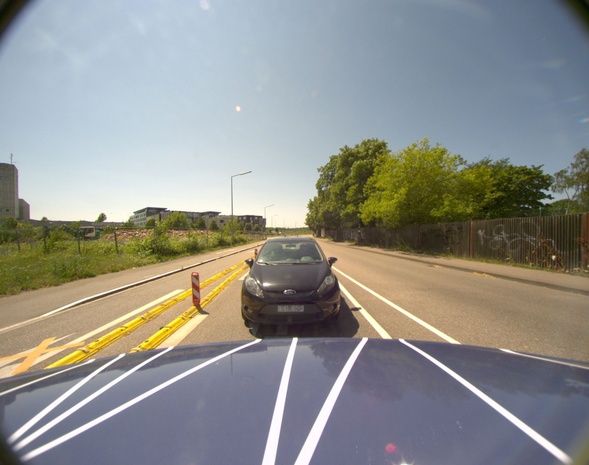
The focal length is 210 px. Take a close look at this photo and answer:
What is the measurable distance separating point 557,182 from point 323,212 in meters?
60.5

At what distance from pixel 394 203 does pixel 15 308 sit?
16082 millimetres

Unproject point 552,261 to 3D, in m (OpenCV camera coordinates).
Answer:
(9.29, 0.97, 7.48)

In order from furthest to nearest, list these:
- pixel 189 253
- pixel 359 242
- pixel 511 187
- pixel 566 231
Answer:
pixel 511 187, pixel 359 242, pixel 189 253, pixel 566 231

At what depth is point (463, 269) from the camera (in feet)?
29.2

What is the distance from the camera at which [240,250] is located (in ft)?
67.0

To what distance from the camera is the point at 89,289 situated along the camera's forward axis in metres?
6.36

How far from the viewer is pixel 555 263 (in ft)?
24.7

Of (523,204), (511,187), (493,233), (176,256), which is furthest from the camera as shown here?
(523,204)

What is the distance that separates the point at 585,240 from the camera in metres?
6.85

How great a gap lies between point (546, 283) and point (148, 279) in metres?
13.4

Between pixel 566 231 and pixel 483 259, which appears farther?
pixel 483 259

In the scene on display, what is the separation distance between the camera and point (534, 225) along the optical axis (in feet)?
27.0

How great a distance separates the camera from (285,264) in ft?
17.4

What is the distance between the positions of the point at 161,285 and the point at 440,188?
19.0 metres

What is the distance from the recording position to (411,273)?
8791mm

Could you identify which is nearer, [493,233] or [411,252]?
[493,233]

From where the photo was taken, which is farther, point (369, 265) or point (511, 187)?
point (511, 187)

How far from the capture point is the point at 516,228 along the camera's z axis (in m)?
8.86

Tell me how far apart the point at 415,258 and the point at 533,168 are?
5631 centimetres

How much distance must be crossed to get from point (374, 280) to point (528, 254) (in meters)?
6.83

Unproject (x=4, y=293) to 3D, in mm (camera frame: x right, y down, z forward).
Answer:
(-7645, 1535, 5438)

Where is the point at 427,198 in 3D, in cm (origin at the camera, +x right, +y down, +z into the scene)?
(897, -251, 1413)
